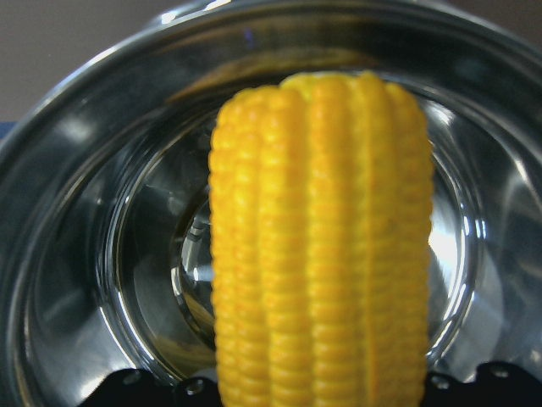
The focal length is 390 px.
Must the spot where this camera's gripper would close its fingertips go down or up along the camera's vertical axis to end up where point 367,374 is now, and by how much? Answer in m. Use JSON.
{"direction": "up", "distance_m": 0.018}

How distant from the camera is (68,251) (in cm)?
15.5

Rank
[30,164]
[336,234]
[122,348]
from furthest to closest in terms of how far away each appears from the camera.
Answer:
1. [122,348]
2. [30,164]
3. [336,234]

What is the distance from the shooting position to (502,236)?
18.4cm

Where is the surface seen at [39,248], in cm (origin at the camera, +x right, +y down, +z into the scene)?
(-8.1, 1.6, 13.5)

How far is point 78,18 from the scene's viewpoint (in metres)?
0.21

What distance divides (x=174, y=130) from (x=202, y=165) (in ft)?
0.12

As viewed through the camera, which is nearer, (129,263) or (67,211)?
(67,211)

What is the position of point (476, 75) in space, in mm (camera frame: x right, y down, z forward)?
(61, -39, 118)

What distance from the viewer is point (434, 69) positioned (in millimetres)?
121

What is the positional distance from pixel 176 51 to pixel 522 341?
18.9 centimetres

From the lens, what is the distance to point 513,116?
0.13 m

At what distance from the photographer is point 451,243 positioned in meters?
0.21

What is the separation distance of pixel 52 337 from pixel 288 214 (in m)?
0.12

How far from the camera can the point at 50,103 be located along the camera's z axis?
10.4cm

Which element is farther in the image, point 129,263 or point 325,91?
point 129,263

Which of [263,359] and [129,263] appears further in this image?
[129,263]

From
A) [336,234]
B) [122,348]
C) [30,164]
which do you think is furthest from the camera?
[122,348]

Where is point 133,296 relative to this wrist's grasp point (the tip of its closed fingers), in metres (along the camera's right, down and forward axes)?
(-0.082, -0.012, 0.035)

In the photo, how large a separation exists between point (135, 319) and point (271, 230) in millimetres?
136

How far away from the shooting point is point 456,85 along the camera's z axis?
12.5 cm

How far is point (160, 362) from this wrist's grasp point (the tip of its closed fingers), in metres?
0.08

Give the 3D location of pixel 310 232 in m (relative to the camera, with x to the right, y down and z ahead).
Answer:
(0.008, 0.007, 0.089)

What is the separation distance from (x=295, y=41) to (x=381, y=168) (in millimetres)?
48

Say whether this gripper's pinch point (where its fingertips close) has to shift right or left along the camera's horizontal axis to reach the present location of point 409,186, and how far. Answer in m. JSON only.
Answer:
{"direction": "right", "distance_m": 0.021}

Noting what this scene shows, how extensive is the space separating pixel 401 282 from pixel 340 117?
0.140ft

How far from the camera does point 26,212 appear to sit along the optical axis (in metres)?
0.12
